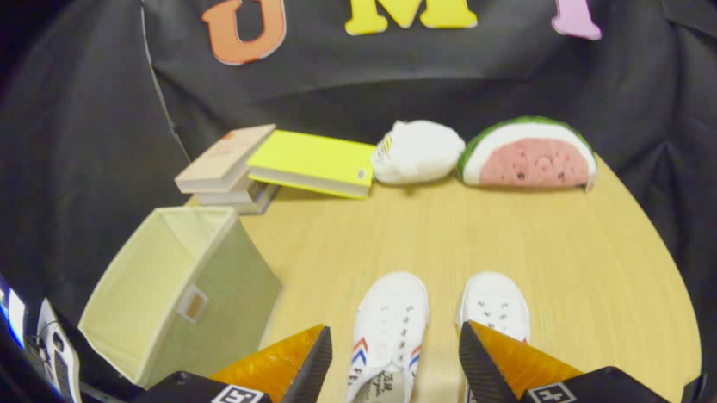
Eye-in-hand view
Q1. Hey, which is nearer the camera, the table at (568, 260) or the yellow book?
A1. That's the table.

Q2. What's the camera depth reading for the white plush in millimeters? A rough figure will do.
A2. 518 millimetres.

Q3. With the gripper opened to 100 millimetres, will the white plush fit between the fingers? Answer yes or no.
A3. no

Q4. Of the two, the watermelon-slice cushion and the pale green fabric storage box, which one is farther back?
A4. Farther: the watermelon-slice cushion

